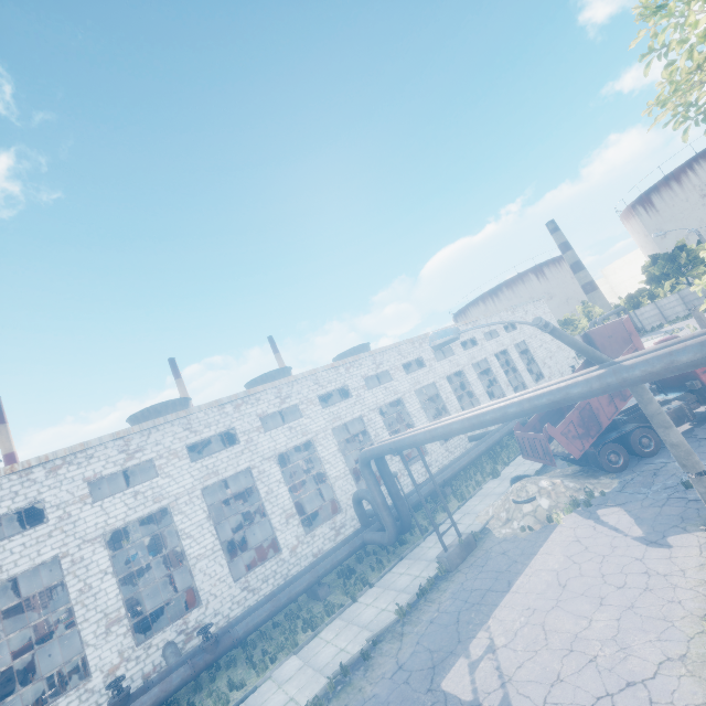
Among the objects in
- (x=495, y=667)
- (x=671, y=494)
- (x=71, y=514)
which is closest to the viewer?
(x=495, y=667)

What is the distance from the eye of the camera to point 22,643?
37969 millimetres

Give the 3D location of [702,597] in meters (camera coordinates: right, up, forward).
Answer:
(7.84, -5.49, 7.93)

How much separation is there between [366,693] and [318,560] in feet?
27.8

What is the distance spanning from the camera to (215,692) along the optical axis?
12.5 meters

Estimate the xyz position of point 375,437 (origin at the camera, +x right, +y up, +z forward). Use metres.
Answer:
(1.69, -6.32, 26.45)

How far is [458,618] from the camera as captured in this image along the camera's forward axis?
10906 millimetres

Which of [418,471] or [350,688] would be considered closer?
[350,688]

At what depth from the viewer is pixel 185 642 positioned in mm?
16531

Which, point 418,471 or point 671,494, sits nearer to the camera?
point 671,494

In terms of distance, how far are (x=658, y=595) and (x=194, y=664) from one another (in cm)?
1512

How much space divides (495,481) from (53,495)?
895 inches

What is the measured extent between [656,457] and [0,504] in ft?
92.4

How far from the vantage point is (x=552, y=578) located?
10.7 meters

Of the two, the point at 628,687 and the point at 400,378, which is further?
the point at 400,378

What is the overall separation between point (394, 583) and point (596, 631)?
8.24 metres

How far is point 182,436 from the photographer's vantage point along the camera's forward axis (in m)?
19.8

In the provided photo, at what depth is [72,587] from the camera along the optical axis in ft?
50.3

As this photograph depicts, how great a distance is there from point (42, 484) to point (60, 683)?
30.9 feet

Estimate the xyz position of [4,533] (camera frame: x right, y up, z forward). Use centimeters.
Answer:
(-2701, -1399, 2739)

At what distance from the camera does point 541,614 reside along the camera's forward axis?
9.54 m

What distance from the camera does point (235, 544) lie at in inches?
1198

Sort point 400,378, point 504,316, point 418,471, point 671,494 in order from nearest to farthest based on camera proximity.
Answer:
1. point 671,494
2. point 418,471
3. point 400,378
4. point 504,316
